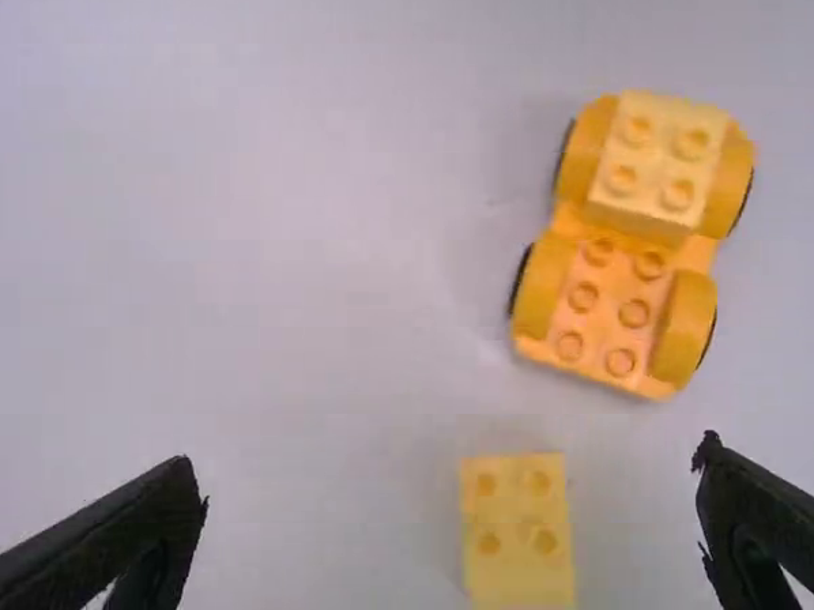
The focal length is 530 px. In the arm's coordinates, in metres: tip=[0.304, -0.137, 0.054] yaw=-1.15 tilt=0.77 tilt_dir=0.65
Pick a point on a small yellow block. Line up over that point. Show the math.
Small yellow block: at (517, 535)
Going straight down, the gripper lands at: (498, 467)
Error right in the picture ≈ 0.006 m
Error up in the picture ≈ -0.019 m
Picture right, in the arm's axes = (cos(yaw), sin(yaw)) = (cos(-1.15), sin(-1.15)) = (0.408, -0.913)
Picture up, in the arm's axes = (-sin(yaw), cos(yaw)) = (0.913, 0.408)
Move = error right · picture right + error up · picture up = 0.006 · (0.408, -0.913) + (-0.019) · (0.913, 0.408) = (-0.015, -0.013) m
Target = tip + move = (0.304, -0.137) + (-0.015, -0.013) = (0.289, -0.150) m
Distance to move = √((-0.015)² + (-0.013)²) = 0.01985 m
Lined up before moving (within 0.02 m)? 0.01985 < 0.02, so yes
